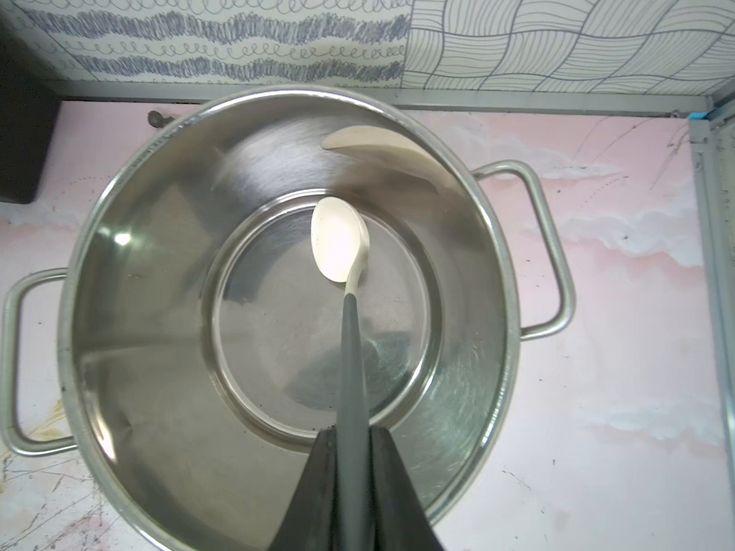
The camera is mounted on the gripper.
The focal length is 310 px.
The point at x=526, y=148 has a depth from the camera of 37.2cm.
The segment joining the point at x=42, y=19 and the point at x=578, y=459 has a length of 71.3cm.
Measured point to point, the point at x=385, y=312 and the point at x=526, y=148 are 24.5cm apart.
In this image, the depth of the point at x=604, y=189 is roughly 36.6cm.
